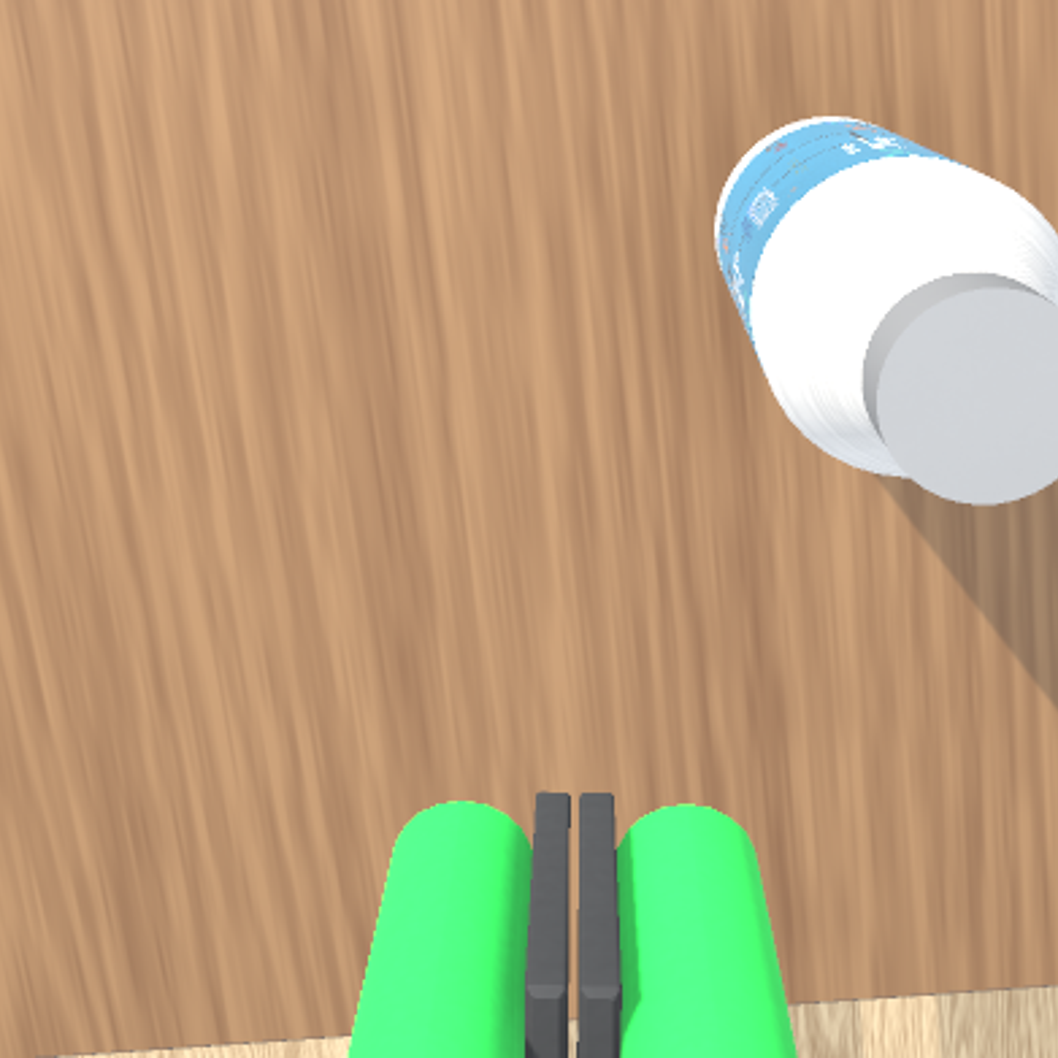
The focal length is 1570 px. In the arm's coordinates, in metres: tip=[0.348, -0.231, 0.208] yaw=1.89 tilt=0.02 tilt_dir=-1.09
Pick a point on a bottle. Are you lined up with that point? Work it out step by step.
Bottle: at (910, 309)
Where the gripper would land: (597, 287)
Offset right in the picture ≈ 0.043 m
Offset up in the picture ≈ 0.026 m
Picture right, in the arm's axes = (cos(yaw), sin(yaw)) = (cos(1.89), sin(1.89)) = (-0.314, 0.949)
Picture up, in the arm's axes = (-sin(yaw), cos(yaw)) = (-0.949, -0.314)
Move = offset right × picture right + offset up × picture up = 0.043 × (-0.314, 0.949) + 0.026 × (-0.949, -0.314) = (-0.038, 0.033) m
New position = tip + move = (0.348, -0.231) + (-0.038, 0.033) = (0.310, -0.198) m
Length of the move = √((-0.038)² + 0.033²) = 0.050 m
Lined up (within 0.02 m)? 0.050 ≥ 0.02, so no
